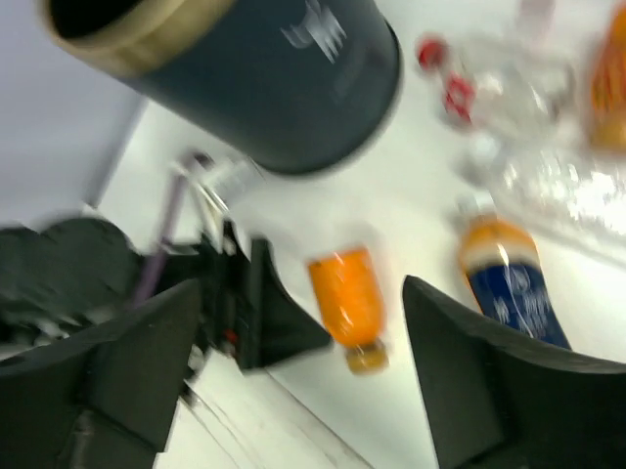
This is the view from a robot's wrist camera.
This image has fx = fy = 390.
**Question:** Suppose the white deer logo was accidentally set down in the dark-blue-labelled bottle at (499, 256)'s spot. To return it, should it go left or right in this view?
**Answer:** Left

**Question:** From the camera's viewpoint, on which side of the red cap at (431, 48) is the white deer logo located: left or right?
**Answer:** Left

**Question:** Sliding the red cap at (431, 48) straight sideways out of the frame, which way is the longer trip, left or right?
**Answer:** Left

